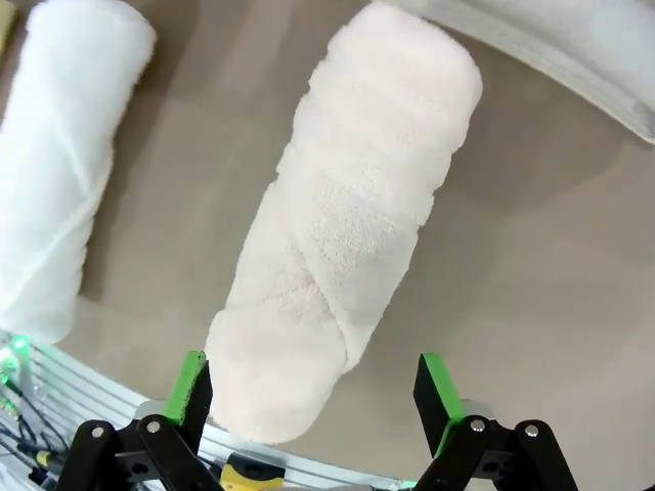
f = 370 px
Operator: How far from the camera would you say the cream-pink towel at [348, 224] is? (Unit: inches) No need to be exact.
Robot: 6 inches
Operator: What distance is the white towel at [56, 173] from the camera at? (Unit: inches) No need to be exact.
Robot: 6 inches
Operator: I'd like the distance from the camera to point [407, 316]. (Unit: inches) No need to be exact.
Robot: 9 inches
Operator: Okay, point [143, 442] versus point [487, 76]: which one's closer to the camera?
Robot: Point [143, 442]
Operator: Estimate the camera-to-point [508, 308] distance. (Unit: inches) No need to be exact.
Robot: 8 inches
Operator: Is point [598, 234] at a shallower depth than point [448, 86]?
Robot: No
